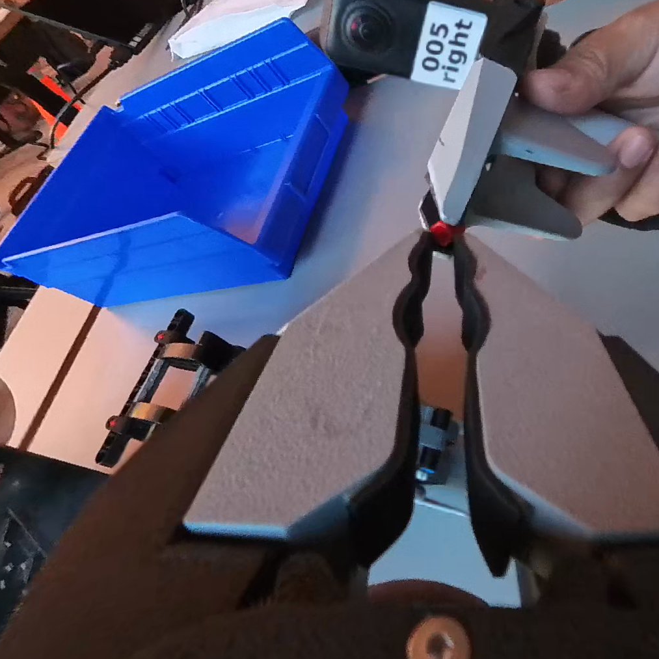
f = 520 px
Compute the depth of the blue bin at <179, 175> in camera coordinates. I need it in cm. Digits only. 67.3
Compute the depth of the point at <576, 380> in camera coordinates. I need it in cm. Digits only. 7.9
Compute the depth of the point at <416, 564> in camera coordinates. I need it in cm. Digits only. 25.6
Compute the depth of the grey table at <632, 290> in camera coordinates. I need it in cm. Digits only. 24.2
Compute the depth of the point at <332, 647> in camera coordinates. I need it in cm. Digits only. 5.4
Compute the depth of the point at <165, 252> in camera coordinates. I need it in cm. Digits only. 42.9
